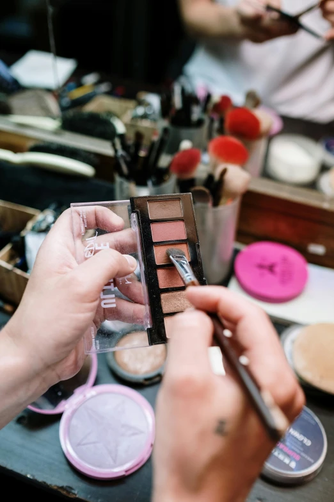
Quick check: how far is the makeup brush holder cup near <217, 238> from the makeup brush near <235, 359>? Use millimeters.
Roughly 274 millimetres.

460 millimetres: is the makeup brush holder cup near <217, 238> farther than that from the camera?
Yes.

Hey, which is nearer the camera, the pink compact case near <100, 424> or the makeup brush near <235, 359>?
The makeup brush.

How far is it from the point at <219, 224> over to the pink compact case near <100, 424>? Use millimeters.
Roughly 232 millimetres.

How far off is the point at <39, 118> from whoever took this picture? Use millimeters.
Roughly 791 millimetres.

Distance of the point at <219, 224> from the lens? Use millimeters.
Roughly 626 millimetres.

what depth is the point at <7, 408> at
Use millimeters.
Roughly 468 millimetres.

